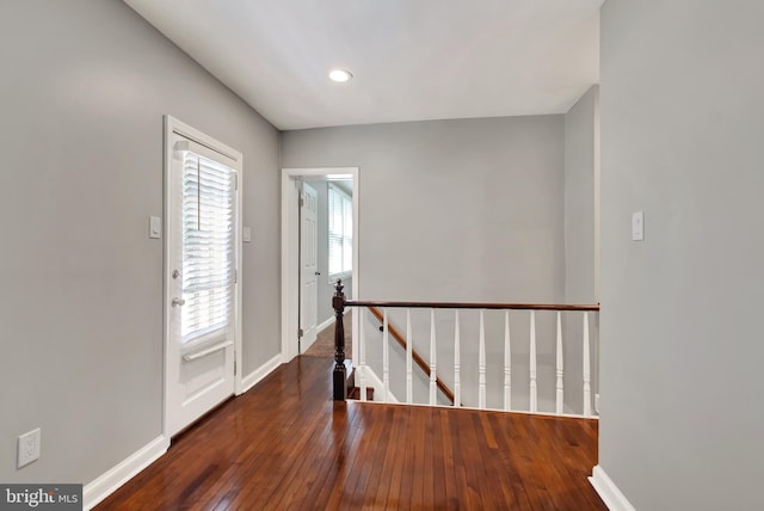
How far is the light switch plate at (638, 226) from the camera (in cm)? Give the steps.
Endpoints: (637, 211), (637, 241)
Physical size ≈ 12.4 cm
Apparent size = 241 − 211 = 30 px
Focal length ≈ 340 px
Depth = focal length × physical size ÷ apparent size = 340 × 12.4 ÷ 30 = 140.5 cm
